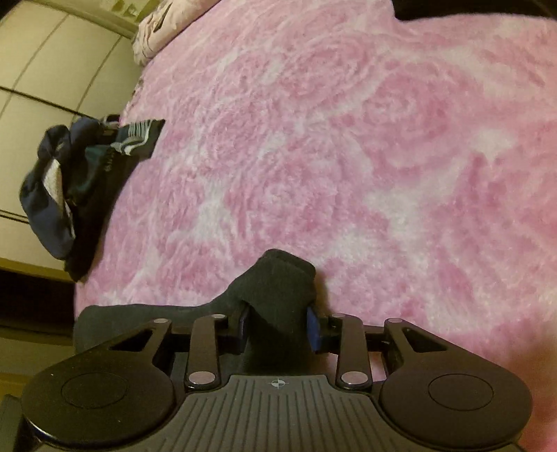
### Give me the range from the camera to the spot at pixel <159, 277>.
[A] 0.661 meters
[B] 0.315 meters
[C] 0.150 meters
B

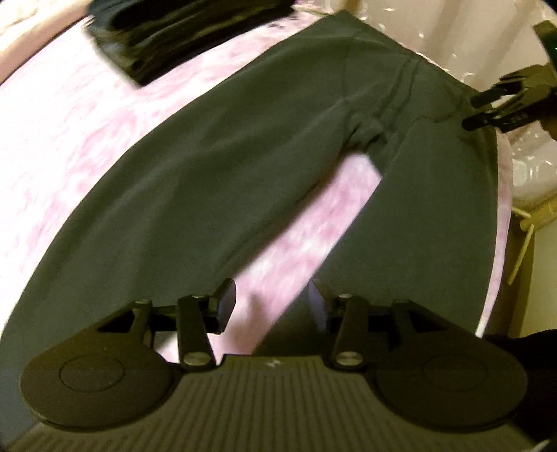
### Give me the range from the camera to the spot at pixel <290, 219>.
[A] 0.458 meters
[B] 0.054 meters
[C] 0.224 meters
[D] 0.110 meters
C

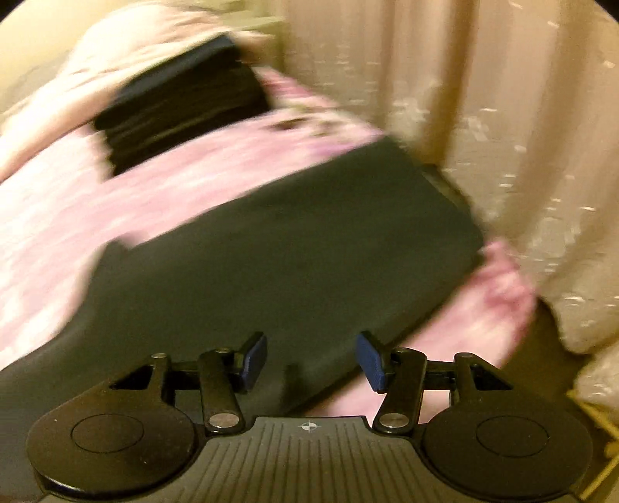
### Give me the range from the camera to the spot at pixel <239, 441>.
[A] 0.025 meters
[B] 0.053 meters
B

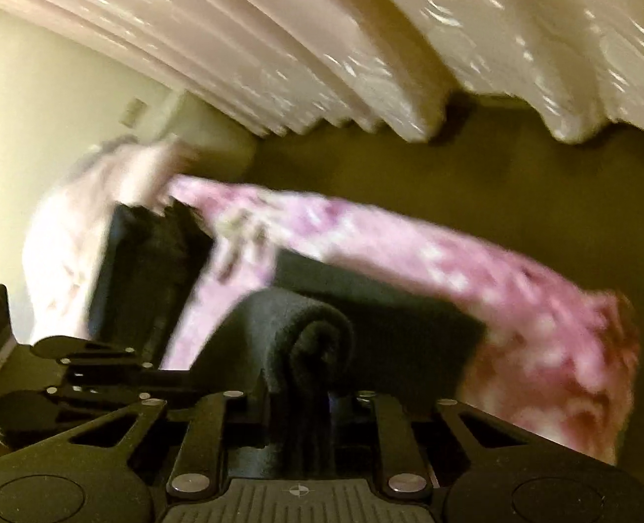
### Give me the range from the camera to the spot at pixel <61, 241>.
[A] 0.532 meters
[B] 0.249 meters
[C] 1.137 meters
C

